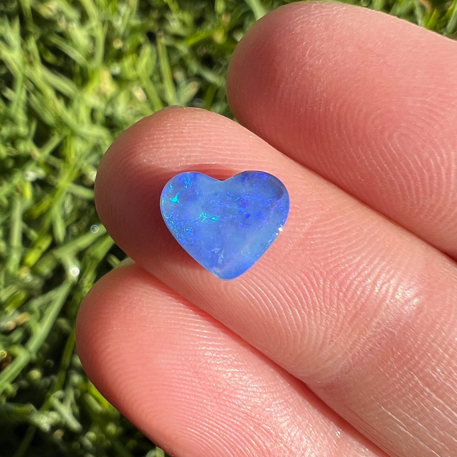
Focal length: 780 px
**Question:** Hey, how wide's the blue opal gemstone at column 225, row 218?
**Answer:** Somewhere near 1.0 cm.

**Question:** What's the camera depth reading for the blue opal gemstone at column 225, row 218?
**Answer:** Maybe 6.6 cm.

